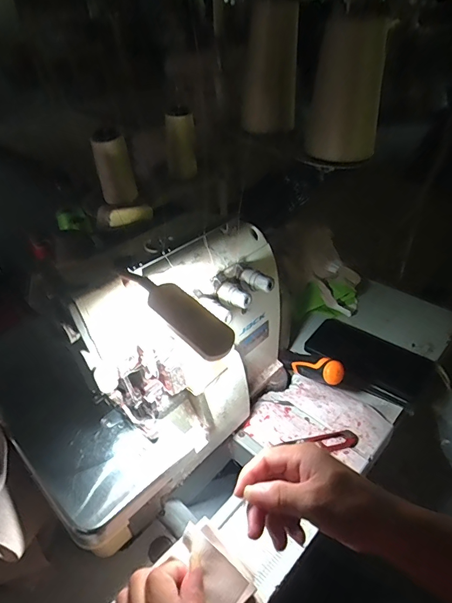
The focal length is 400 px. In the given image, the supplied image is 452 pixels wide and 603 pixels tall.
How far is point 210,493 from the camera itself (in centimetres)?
50.0

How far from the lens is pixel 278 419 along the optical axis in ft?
1.626

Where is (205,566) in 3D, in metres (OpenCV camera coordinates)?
(-0.016, 0.200, 0.299)

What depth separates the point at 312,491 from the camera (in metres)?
0.285

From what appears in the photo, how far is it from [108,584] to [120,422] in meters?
0.149

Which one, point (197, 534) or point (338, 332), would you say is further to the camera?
point (338, 332)

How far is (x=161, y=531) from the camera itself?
399 millimetres

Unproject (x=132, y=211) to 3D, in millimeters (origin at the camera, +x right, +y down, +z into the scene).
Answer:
(-107, -102, 455)

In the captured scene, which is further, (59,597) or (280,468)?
(59,597)

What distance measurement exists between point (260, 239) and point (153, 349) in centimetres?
16.9

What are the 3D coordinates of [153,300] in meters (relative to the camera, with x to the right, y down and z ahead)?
(-0.057, 0.000, 0.308)

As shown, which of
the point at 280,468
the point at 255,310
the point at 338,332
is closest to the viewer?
the point at 280,468

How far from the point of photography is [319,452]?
308mm

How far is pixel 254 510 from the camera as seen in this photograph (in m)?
0.307

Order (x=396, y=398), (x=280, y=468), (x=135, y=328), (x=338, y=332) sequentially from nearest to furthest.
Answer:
(x=280, y=468), (x=135, y=328), (x=396, y=398), (x=338, y=332)

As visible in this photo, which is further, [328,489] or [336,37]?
[336,37]

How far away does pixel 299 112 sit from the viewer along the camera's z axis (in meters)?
0.618

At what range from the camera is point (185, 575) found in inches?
11.27

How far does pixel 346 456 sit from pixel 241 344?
17.7 centimetres

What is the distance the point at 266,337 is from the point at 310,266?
0.176 metres

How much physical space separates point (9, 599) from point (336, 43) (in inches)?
26.98

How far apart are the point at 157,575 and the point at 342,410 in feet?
0.973

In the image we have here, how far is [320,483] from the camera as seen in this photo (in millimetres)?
286
